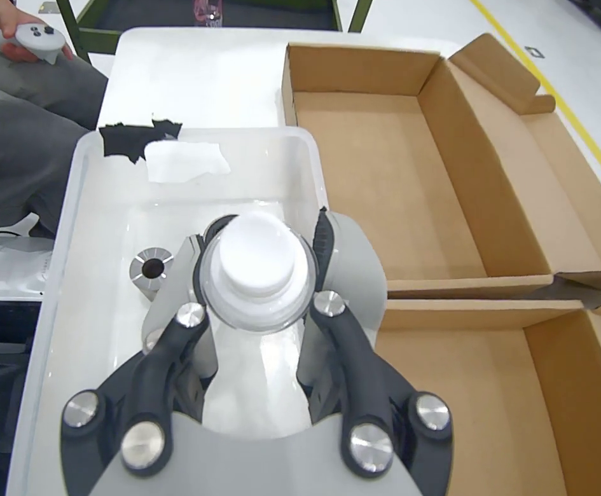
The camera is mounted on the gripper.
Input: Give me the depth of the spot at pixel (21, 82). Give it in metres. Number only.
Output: 0.448
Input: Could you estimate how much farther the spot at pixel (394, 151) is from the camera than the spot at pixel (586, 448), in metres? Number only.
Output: 0.147
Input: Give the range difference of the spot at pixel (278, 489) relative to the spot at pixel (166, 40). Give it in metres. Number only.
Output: -0.385
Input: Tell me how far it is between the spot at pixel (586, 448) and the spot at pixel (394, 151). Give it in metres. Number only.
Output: 0.352
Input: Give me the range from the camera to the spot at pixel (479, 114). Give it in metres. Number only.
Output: 0.367
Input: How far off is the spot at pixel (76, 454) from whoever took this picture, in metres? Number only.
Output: 0.058
